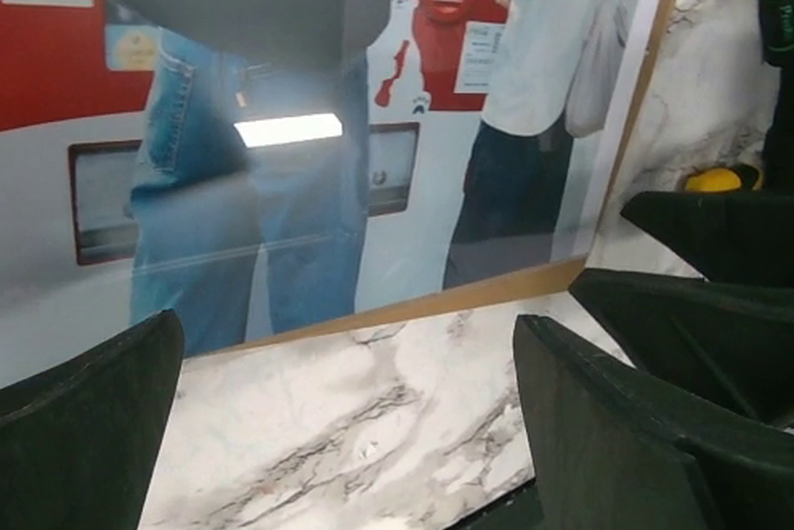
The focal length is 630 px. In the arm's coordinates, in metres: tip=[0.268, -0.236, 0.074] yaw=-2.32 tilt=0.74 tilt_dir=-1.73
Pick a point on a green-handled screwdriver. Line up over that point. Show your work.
Green-handled screwdriver: at (778, 13)
Spot straight below the gripper: (246, 248)
Offset right in the image ≈ 0.292 m
Offset up in the image ≈ 0.045 m
Image right, in the arm's axes = (cos(yaw), sin(yaw)) = (cos(-2.32), sin(-2.32)) = (-0.681, -0.732)
Image up, in the arm's axes = (-sin(yaw), cos(yaw)) = (0.732, -0.681)
Move = offset right × image right + offset up × image up = 0.292 × (-0.681, -0.732) + 0.045 × (0.732, -0.681) = (-0.166, -0.244) m
Target = tip + move = (0.268, -0.236) + (-0.166, -0.244) = (0.102, -0.480) m
Distance to move = √((-0.166)² + (-0.244)²) = 0.295 m
Lined up before the move (within 0.02 m)? 0.295 ≥ 0.02, so no
